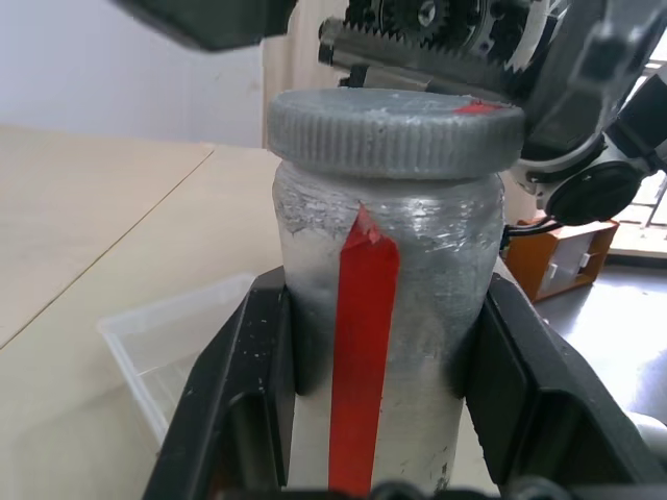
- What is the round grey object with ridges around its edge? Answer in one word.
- Lid
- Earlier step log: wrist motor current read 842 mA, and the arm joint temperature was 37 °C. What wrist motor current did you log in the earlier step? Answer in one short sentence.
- The wrist motor current was 842 mA.
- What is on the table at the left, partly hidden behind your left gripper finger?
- A clear plastic tray
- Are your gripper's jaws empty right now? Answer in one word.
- No
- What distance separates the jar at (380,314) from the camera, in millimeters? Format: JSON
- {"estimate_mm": 65}
